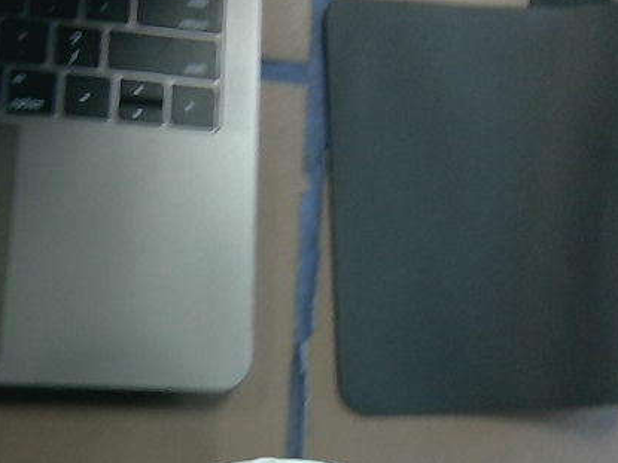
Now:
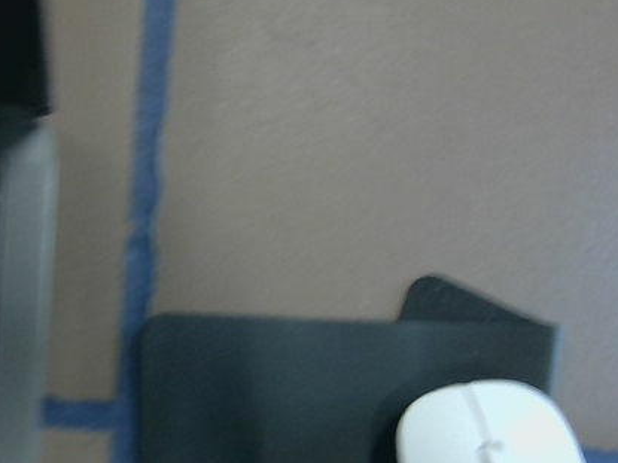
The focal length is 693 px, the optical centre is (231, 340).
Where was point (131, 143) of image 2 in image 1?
out of view
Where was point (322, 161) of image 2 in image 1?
out of view
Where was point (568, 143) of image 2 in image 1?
out of view
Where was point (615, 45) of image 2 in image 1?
out of view
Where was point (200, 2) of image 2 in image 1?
out of view
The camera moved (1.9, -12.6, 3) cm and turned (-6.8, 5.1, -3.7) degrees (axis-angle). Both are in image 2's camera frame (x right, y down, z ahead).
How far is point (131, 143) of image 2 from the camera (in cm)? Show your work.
In image 1: out of view, so can't triangulate
Depth by eye ~ 21.6 cm
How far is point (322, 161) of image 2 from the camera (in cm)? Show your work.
In image 1: out of view, so can't triangulate
Depth by eye ~ 23.1 cm
